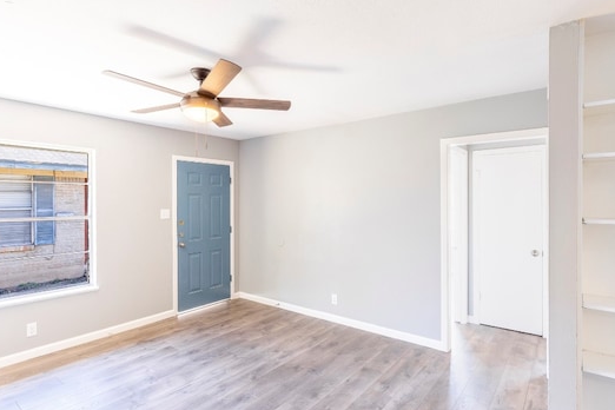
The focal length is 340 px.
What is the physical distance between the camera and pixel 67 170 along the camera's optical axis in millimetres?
3490

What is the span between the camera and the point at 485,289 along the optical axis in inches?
166

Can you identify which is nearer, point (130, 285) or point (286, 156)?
point (130, 285)

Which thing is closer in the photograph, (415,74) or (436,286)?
(415,74)

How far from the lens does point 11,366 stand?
9.40 ft

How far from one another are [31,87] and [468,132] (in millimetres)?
3851

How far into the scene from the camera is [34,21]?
173 cm

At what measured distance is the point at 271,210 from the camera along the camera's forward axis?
485 centimetres

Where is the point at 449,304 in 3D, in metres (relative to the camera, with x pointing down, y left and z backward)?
(1.00, -1.40, -3.44)

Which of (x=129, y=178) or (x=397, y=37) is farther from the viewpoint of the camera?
(x=129, y=178)

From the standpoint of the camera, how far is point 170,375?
2804mm

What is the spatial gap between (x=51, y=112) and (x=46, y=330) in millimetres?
2157

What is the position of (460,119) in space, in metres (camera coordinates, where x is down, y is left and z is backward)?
(-0.81, -1.44, -3.35)

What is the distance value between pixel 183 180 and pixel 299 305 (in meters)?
2.28

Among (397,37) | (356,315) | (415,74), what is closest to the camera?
(397,37)

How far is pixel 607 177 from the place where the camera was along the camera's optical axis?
6.67 ft

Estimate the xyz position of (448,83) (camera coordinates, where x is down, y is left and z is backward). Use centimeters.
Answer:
(-97, -112, -281)

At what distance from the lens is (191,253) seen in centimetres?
449

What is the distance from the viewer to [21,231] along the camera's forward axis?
3.25 metres

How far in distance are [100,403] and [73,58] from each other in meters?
2.45

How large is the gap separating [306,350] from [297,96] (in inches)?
97.2

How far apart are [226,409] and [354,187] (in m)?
2.61

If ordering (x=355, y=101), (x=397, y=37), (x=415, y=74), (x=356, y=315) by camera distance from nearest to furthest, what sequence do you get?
(x=397, y=37), (x=415, y=74), (x=355, y=101), (x=356, y=315)
